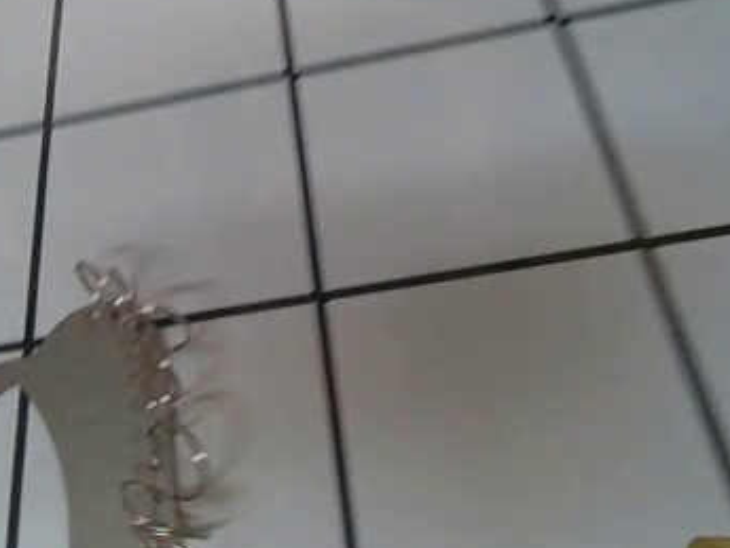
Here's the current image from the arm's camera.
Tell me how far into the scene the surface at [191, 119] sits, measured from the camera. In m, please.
0.316

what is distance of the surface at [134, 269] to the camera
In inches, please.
11.1

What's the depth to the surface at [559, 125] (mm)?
296

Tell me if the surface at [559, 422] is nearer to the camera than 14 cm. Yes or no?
no

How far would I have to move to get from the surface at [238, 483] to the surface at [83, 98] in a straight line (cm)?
17.7

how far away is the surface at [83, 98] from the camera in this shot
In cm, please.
32.8

